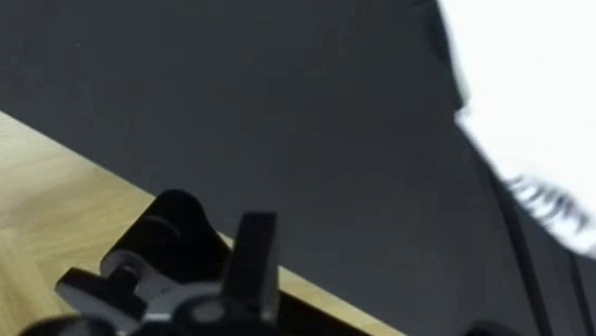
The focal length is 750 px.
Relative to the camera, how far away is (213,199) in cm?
51.8

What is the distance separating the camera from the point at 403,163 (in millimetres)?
471

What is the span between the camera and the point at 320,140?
47.8cm

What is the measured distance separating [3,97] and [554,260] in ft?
1.256

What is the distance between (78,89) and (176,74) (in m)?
0.072

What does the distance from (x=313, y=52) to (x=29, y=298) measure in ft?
4.589

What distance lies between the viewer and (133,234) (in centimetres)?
31.7

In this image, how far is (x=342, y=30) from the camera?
0.442 metres

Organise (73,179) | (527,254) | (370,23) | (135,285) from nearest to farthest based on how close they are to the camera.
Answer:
1. (135,285)
2. (370,23)
3. (527,254)
4. (73,179)

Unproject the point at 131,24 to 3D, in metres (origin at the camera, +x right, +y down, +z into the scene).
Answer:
(-0.103, -0.090, 0.475)

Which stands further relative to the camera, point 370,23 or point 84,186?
point 84,186

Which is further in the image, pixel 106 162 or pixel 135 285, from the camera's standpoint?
pixel 106 162

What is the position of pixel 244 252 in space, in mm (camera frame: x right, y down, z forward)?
(-9, 15, 137)

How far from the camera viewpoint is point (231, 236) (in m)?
0.528

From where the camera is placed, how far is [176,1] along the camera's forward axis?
46.1cm

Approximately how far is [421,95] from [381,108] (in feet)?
0.086

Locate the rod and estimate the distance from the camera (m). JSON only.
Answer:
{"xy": [562, 331], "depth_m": 0.497}

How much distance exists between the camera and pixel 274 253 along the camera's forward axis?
14.1 centimetres
